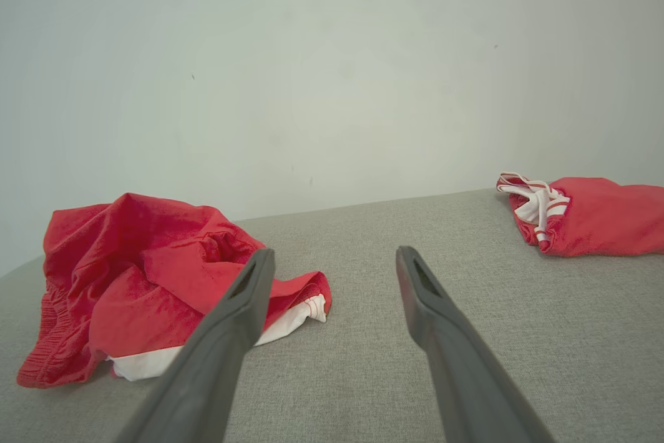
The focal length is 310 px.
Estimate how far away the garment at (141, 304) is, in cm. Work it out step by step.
Physical span ~ 16.1 cm
Edge pixels: (127, 378), (162, 199)
Span in pixels = sqrt((162 - 127)**2 + (378 - 199)**2) = 182 px
Depth = focal length * physical span / span in pixels = 310 * 16.1 / 182 = 27.4 cm
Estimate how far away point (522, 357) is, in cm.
21.1
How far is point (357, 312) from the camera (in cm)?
26.6
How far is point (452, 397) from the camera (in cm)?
6.5
